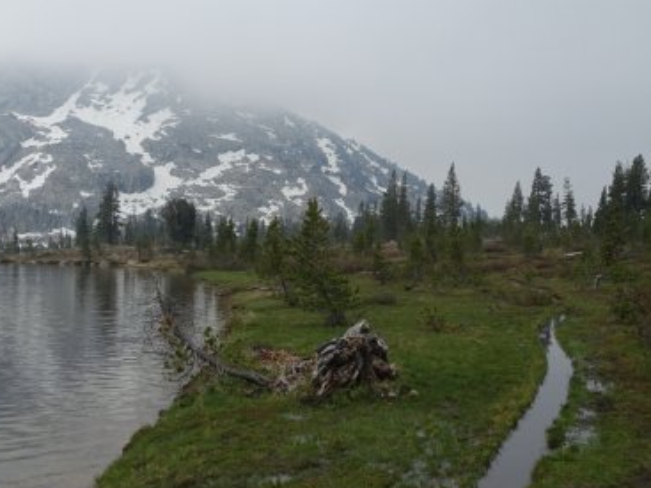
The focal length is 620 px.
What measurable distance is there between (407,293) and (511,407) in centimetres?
5208

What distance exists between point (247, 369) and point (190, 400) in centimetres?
312

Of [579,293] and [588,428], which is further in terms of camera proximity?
[579,293]

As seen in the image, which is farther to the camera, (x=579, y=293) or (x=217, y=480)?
(x=579, y=293)

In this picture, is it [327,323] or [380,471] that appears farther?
[327,323]

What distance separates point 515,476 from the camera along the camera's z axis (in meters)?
18.2

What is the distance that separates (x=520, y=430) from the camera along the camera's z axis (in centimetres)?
2291

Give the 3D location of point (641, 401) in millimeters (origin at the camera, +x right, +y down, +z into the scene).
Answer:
(13166, 6593, 26143)

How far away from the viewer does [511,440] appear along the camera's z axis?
21.6 meters

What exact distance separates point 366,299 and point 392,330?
21127 mm

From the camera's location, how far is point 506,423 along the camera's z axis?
76.1 ft

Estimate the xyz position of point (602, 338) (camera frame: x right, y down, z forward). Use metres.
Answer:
(19.39, 6.60, 43.81)

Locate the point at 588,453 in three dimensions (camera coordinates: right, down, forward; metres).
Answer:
(8.25, 6.59, 19.72)

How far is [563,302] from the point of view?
222 ft

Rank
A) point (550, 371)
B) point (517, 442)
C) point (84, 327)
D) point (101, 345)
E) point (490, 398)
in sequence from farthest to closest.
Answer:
point (84, 327)
point (101, 345)
point (550, 371)
point (490, 398)
point (517, 442)

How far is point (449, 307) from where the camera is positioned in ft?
199

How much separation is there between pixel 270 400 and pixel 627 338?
27731 millimetres

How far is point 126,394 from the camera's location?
32.1m

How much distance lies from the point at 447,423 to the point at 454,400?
3.53 meters

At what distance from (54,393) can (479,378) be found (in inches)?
859

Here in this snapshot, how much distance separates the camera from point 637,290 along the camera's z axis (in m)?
36.1

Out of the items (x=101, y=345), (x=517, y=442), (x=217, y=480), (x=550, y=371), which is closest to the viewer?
(x=217, y=480)

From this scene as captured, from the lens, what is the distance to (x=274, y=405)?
26301 millimetres
